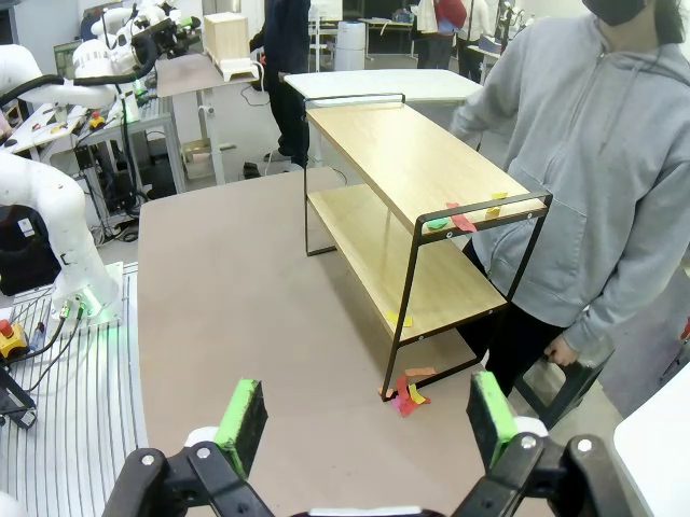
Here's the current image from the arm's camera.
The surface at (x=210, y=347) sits 0.685 metres from the camera.
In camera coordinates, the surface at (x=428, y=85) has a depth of 2.037 metres.
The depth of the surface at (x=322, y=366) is 0.667 metres.
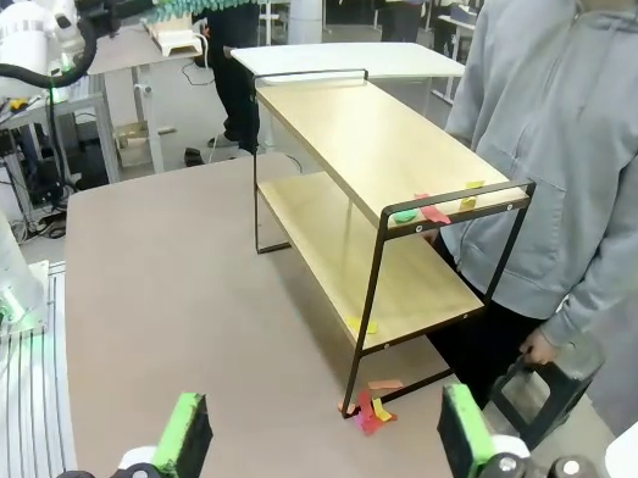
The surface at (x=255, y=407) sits 0.609 metres from the camera.
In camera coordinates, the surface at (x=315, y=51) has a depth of 2.166 metres.
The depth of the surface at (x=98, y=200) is 0.998 metres.
